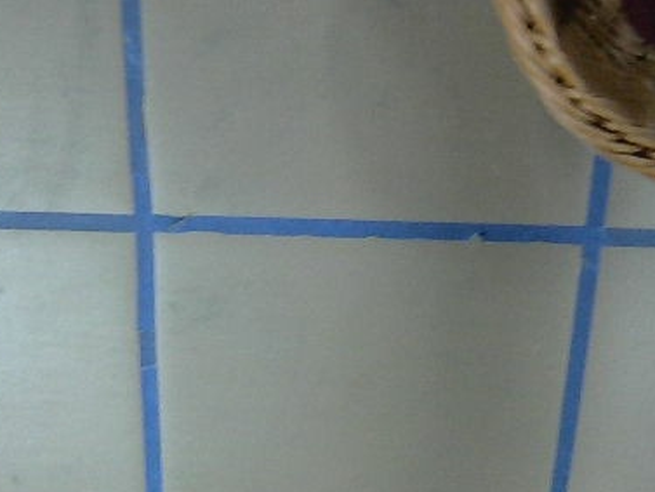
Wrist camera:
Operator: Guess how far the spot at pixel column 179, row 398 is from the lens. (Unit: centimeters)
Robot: Approximately 45.6 centimetres.
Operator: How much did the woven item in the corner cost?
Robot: I can't tell its price from the photo.
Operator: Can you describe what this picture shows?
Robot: A pale, greyish flat surface is marked with crossing strips of blue tape, and part of a woven basket is visible in the top right corner.
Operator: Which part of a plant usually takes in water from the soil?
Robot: The roots
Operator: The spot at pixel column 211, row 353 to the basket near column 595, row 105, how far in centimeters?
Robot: The distance is about 23.7 centimetres.
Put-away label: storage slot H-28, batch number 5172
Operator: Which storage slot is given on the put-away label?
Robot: The storage slot is H-28.
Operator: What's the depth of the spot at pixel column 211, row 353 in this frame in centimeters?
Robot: About 44.9 centimetres from the camera.
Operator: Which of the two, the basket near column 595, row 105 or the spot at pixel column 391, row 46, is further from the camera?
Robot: Probably the spot at pixel column 391, row 46.
